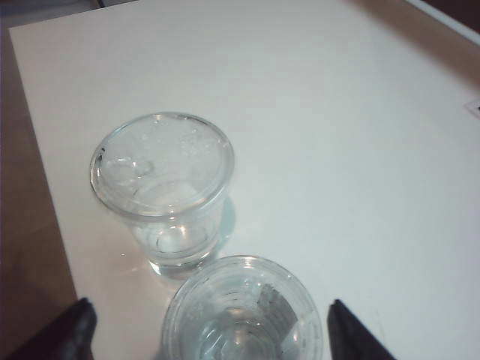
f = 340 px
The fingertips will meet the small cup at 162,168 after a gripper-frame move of 4.9 centimetres left, 3.2 centimetres down and 13.6 centimetres forward.
